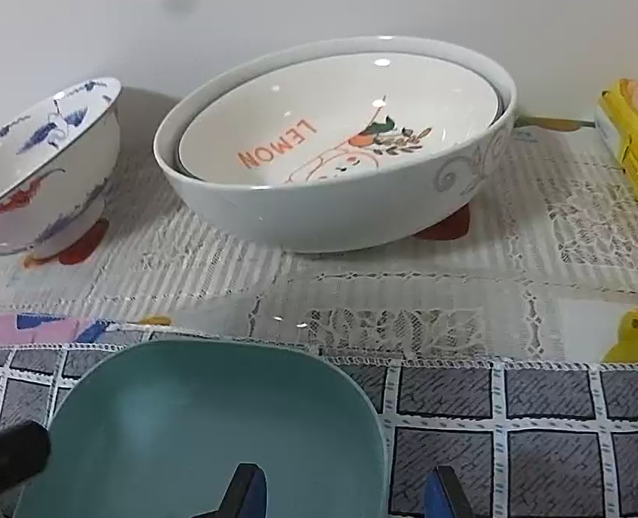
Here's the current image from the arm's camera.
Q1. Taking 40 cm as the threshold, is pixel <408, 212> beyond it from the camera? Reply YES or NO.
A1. NO.

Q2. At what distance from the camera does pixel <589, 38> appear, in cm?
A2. 27.9 cm, roughly.

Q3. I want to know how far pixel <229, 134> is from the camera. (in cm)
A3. It's roughly 29.3 cm from the lens.

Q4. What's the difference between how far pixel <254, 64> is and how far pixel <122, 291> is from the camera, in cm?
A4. 4.8 cm farther.

